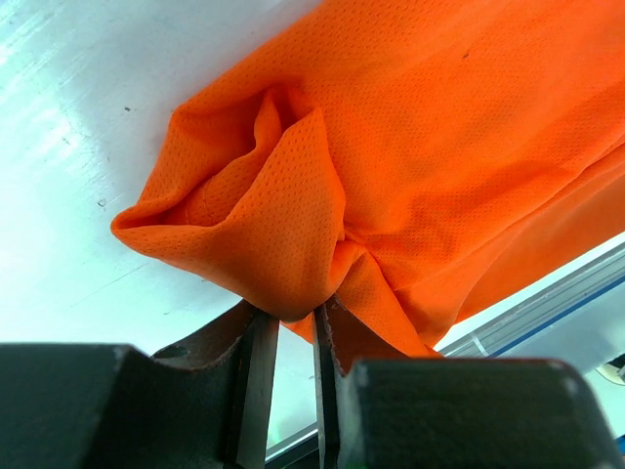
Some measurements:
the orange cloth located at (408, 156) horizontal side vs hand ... right
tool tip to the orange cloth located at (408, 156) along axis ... 20 millimetres
